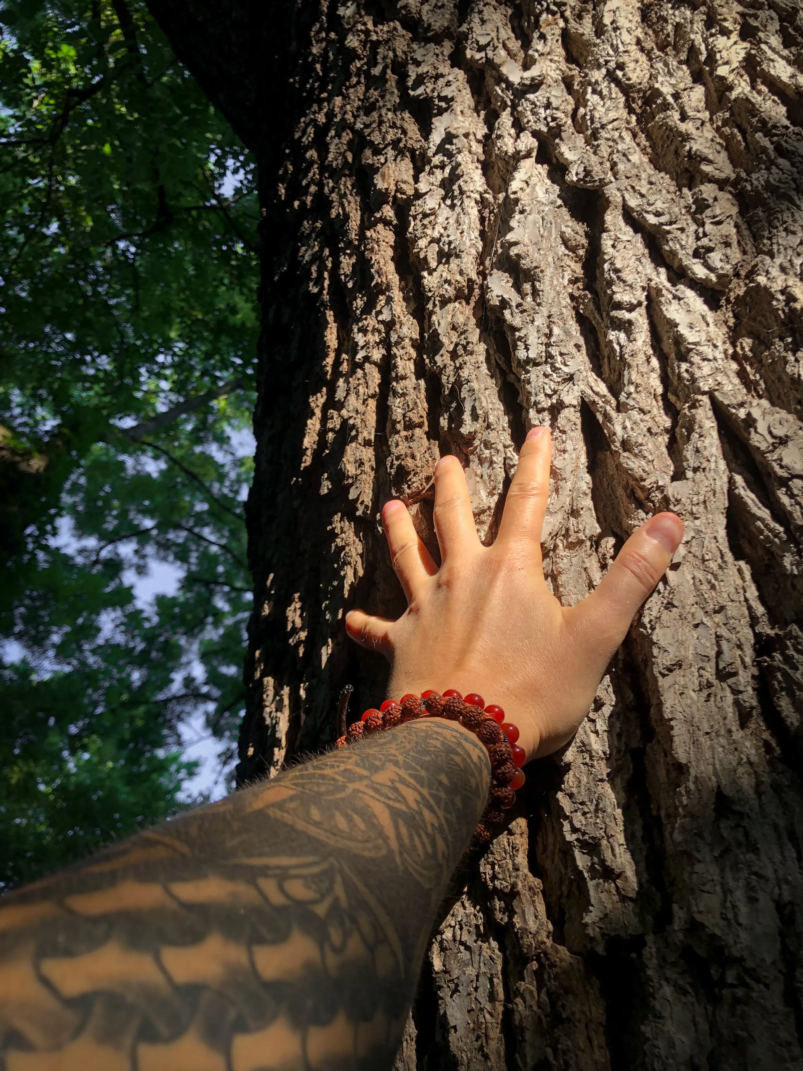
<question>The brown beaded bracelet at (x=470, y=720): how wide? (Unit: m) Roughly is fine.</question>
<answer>0.08 meters.</answer>
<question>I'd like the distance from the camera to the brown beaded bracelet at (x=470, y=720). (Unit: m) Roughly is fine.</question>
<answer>0.33 meters.</answer>
